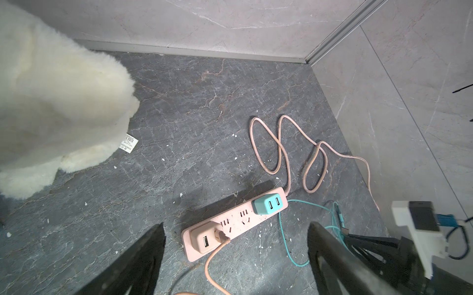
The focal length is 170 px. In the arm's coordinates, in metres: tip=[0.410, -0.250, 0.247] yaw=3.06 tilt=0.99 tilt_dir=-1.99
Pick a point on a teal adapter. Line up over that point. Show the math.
Teal adapter: pixel (266, 204)
Spot straight below the gripper: (174, 227)
Offset right in the picture ~ 0.140 m
Offset up in the picture ~ 0.034 m
Picture right, in the arm's axes = (cos(yaw), sin(yaw)) = (cos(3.06), sin(3.06)) = (-0.997, 0.082)
Picture up, in the arm's axes = (-sin(yaw), cos(yaw)) = (-0.082, -0.997)
Move = offset right * picture right + offset up * picture up = 0.140 * (-0.997, 0.082) + 0.034 * (-0.082, -0.997) = (-0.142, -0.022) m
New position = tip + move = (0.410, -0.250) + (-0.142, -0.022) = (0.268, -0.272) m
Length of the move = sqrt((-0.142)**2 + (-0.022)**2) = 0.144 m
Lined up to begin with (within 0.02 m)? 0.144 >= 0.02, so no
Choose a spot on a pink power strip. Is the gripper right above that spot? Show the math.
Pink power strip: pixel (239, 219)
Spot straight below the gripper: (174, 227)
Offset right in the picture ~ 0.107 m
Offset up in the picture ~ 0.012 m
Picture right, in the arm's axes = (cos(yaw), sin(yaw)) = (cos(3.06), sin(3.06)) = (-0.997, 0.082)
Picture up, in the arm's axes = (-sin(yaw), cos(yaw)) = (-0.082, -0.997)
Move = offset right * picture right + offset up * picture up = 0.107 * (-0.997, 0.082) + 0.012 * (-0.082, -0.997) = (-0.108, -0.003) m
New position = tip + move = (0.410, -0.250) + (-0.108, -0.003) = (0.302, -0.253) m
Length of the move = sqrt((-0.108)**2 + (-0.003)**2) = 0.108 m
Lined up (within 0.02 m)? 0.108 >= 0.02, so no
